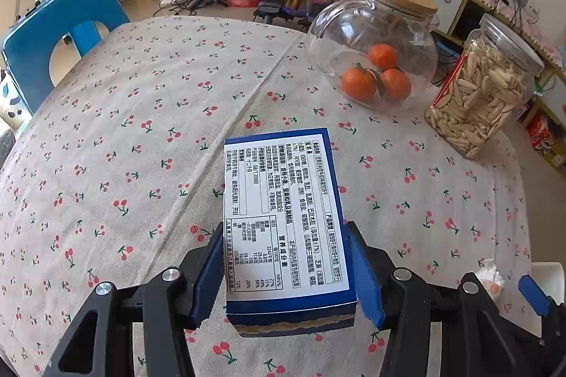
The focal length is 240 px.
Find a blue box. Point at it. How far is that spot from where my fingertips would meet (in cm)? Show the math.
Where the fingertips would meet: pixel (286, 231), depth ≈ 13.1 cm
Blue box: pixel (286, 218), depth ≈ 10.6 cm
Ahead = object depth - fingertip depth = 10.6 - 13.1 = -2.5 cm
Right of the fingertips ≈ 0.0 cm
Down from the fingertips ≈ -1.2 cm
Distance = √(ahead² + right² + down²) = √((-2.5)² + 0.0² + (-1.2)²) = 2.8 cm
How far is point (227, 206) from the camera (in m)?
0.11
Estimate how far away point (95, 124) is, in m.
0.21
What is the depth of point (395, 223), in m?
0.19
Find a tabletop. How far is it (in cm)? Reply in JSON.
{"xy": [133, 152], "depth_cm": 19.8}
